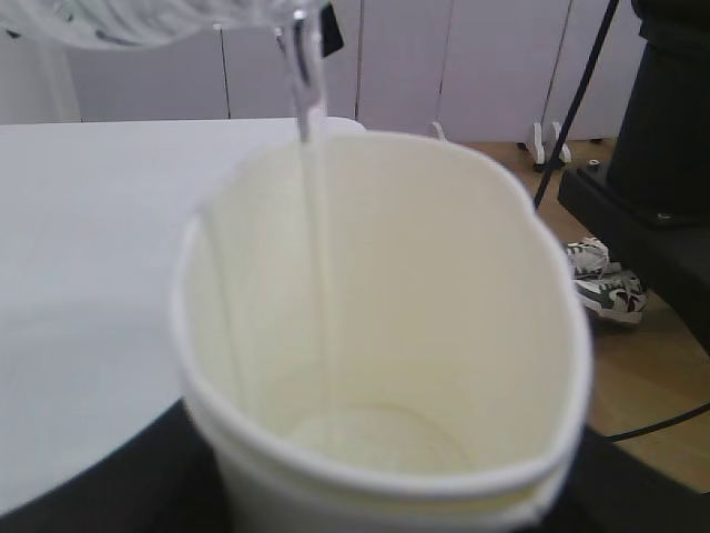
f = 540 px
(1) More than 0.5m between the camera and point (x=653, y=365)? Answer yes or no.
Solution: yes
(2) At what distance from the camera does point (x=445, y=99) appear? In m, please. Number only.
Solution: 1.950
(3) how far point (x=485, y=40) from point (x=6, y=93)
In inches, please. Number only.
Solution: 56.5
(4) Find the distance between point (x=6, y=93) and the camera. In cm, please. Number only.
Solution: 111.8
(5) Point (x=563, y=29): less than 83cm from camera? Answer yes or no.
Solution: no
